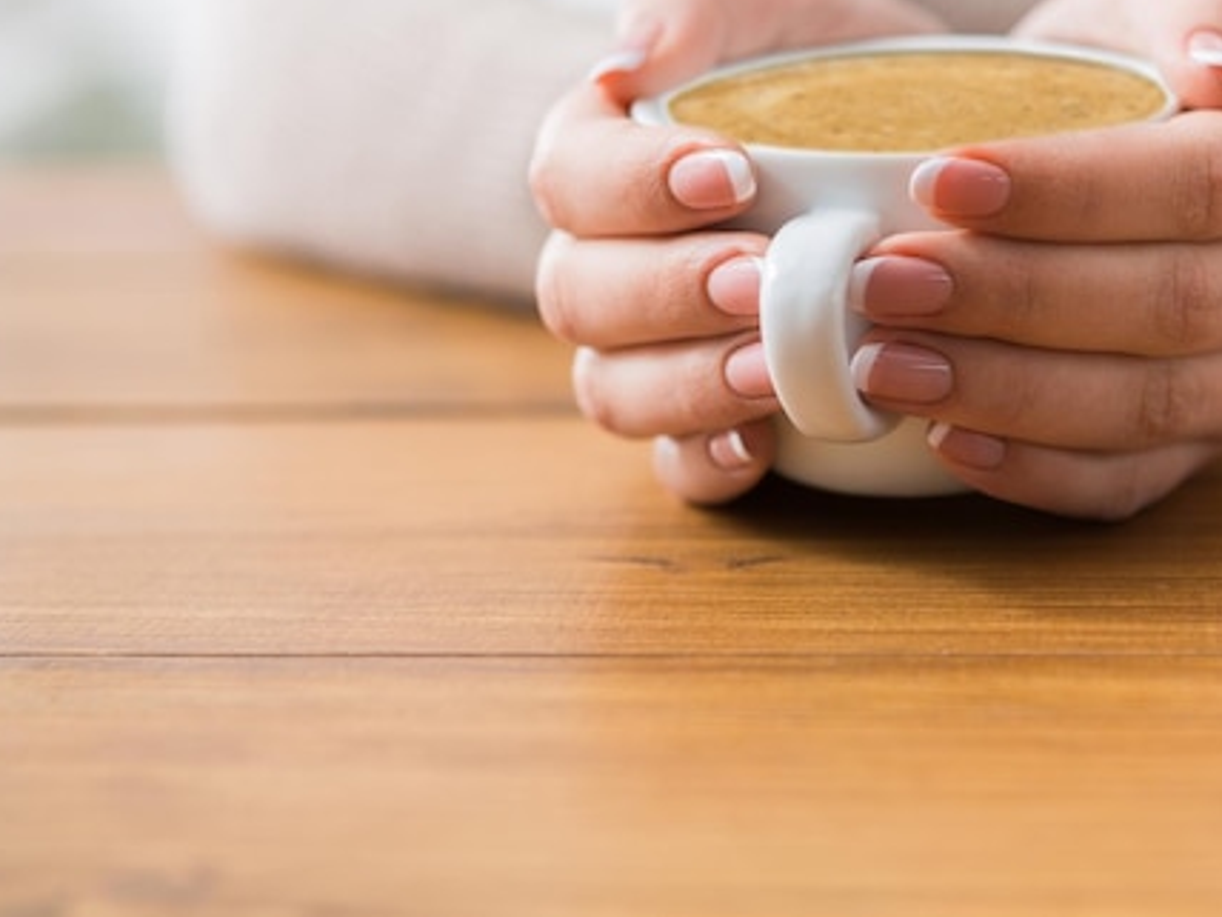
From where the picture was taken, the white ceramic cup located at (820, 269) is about 20.0 inches away.
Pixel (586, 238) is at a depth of 22.7 inches.
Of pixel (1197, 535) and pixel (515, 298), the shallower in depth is pixel (1197, 535).
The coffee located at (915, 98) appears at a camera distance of 22.3 inches.
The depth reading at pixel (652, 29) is 23.5 inches.
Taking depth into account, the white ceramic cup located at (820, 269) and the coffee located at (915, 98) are 2.8 inches apart.
